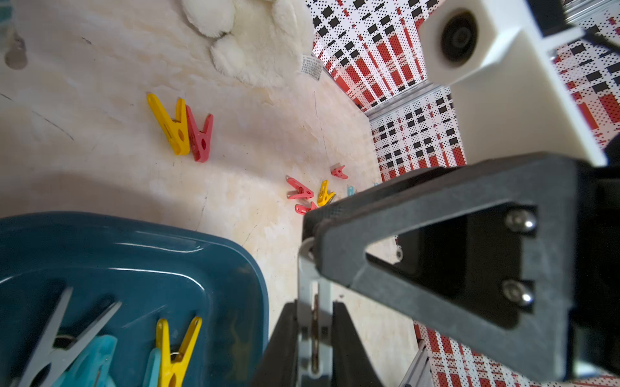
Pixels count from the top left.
Of the spot at (284, 310) and the spot at (226, 152), the more remote from the camera is the spot at (226, 152).
Looking through the camera, the spot at (280, 158) is about 13.2 in away.
Relative to the camera, the spot at (274, 243) sits at a depth of 11.1 in.
Depth comparison of the spot at (69, 88) and the spot at (141, 239): the farther is the spot at (69, 88).
Between the spot at (141, 239) and the spot at (274, 243), the distance is 6.6 in.
The range from the camera to the spot at (331, 152) is 19.2 in.
The vector from the spot at (69, 88) to the spot at (226, 152) has a length of 5.0 in.
